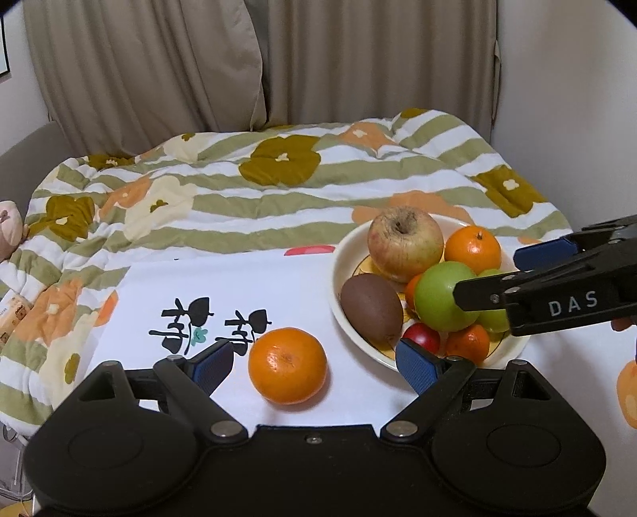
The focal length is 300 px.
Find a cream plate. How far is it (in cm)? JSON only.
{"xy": [350, 253], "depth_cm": 29.6}
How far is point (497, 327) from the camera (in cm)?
21.2
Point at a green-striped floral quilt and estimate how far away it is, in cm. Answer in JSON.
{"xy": [299, 185], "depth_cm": 79.0}
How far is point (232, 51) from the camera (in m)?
0.81
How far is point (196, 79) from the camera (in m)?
0.94
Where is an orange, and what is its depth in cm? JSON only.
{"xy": [286, 360], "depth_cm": 20.0}
